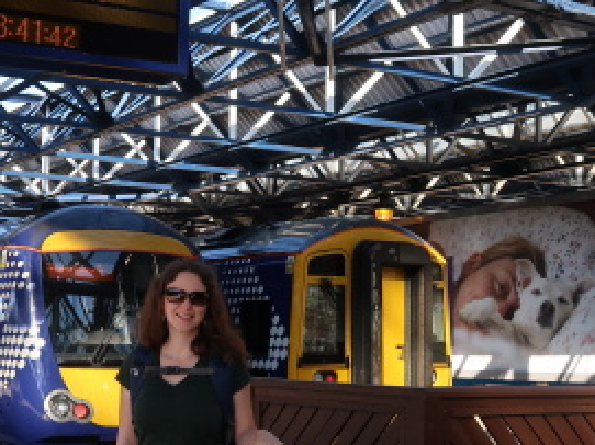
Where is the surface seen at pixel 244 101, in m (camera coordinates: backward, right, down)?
(-18.03, -0.89, -1.98)

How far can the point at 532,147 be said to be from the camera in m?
22.1

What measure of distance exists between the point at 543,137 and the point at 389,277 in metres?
8.27

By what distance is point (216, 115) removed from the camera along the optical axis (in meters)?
24.0

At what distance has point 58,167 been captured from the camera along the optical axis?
29036 mm

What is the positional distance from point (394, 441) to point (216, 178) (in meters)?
22.0

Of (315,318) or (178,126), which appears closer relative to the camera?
(315,318)

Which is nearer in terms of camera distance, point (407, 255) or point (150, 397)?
point (150, 397)

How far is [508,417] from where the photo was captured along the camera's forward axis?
6.15 meters

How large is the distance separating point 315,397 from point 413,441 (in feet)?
3.04

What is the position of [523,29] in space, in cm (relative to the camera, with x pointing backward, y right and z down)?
(-1767, 347, -297)

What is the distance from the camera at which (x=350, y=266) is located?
15697 mm

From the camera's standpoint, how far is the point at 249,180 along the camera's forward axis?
29088 millimetres

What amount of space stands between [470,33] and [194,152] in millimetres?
9237

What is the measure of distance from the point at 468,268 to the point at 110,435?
17.1 meters

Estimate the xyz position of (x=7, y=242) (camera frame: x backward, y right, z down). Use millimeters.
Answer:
(-12282, -3371, 217)

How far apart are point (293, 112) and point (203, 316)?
1530 centimetres

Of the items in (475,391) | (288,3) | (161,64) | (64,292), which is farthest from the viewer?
(288,3)

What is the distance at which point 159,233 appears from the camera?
12637 millimetres

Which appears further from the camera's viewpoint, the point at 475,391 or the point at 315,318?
the point at 315,318

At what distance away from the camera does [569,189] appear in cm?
2725

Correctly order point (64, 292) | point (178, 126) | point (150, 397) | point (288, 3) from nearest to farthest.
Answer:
1. point (150, 397)
2. point (64, 292)
3. point (288, 3)
4. point (178, 126)

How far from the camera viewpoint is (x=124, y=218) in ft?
41.3
